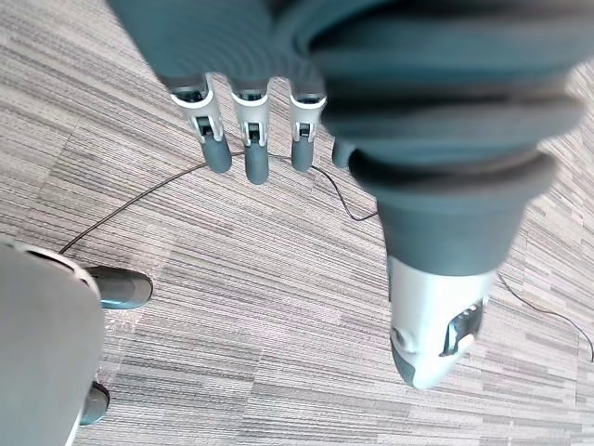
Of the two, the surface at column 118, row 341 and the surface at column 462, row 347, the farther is the surface at column 118, row 341.
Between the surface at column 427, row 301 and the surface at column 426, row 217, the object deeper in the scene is the surface at column 427, row 301.
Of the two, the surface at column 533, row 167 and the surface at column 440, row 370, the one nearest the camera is the surface at column 533, row 167.
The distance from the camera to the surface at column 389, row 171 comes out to 7 centimetres.
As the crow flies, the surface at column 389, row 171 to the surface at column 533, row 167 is 4 centimetres.
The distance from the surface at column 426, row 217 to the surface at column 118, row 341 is 62 centimetres.
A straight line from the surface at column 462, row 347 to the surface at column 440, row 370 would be 2 centimetres long.
